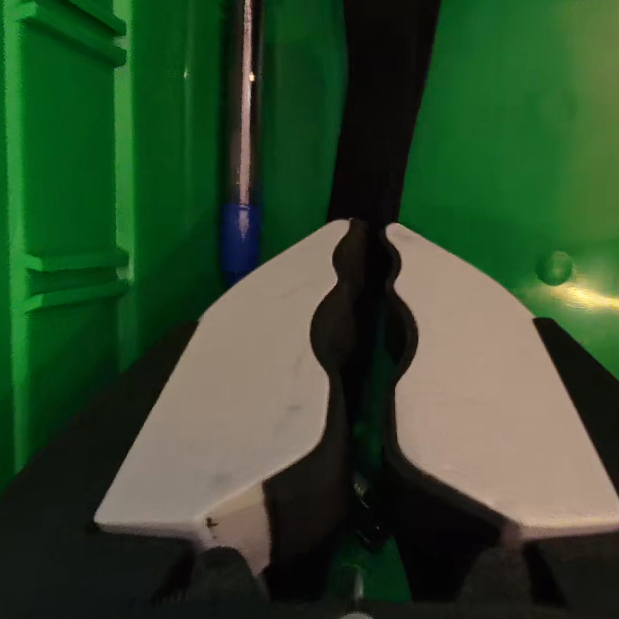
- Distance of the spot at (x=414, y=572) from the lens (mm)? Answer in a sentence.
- The distance from the camera to the spot at (x=414, y=572) is 162 mm.
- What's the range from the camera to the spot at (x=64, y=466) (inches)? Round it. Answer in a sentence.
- The camera sees the spot at (x=64, y=466) at a depth of 3 in.
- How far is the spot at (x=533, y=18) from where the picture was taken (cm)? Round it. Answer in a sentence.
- Relative to the camera, the spot at (x=533, y=18) sits at a depth of 14 cm.
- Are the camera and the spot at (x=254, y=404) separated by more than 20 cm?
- Nope
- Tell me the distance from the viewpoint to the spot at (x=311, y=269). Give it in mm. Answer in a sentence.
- The z-distance from the camera to the spot at (x=311, y=269) is 108 mm.
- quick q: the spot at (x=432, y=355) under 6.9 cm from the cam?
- Nope
